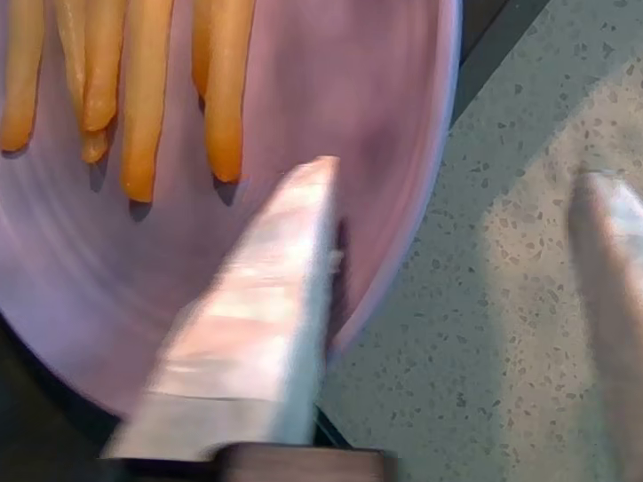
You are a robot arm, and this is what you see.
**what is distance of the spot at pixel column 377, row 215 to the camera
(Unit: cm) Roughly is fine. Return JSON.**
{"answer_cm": 11}

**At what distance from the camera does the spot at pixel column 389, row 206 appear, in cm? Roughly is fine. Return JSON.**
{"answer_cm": 11}

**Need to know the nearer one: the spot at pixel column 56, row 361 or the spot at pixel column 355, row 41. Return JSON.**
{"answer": "spot at pixel column 355, row 41"}

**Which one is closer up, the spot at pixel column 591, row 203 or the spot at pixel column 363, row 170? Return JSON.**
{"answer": "spot at pixel column 591, row 203"}

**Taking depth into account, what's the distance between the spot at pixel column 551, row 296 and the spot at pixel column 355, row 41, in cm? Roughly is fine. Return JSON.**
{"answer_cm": 12}

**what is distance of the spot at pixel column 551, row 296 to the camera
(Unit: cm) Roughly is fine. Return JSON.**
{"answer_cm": 19}

